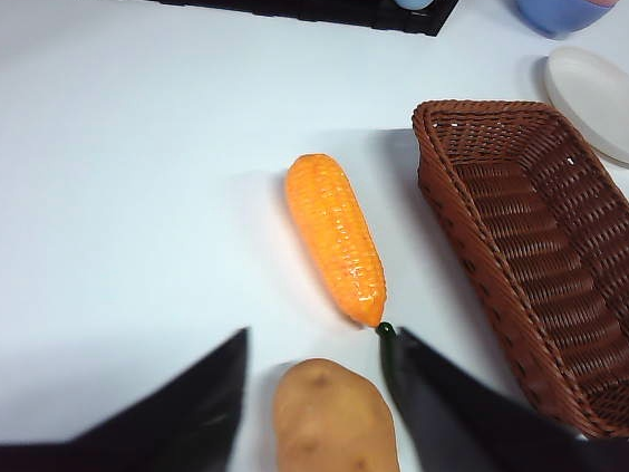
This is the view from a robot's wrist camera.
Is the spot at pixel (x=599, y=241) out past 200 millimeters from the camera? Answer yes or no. yes
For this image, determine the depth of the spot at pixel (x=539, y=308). 407 millimeters
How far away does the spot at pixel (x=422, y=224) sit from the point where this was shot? 443 millimeters
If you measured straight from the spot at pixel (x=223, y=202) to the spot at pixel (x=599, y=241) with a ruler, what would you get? 320 millimeters
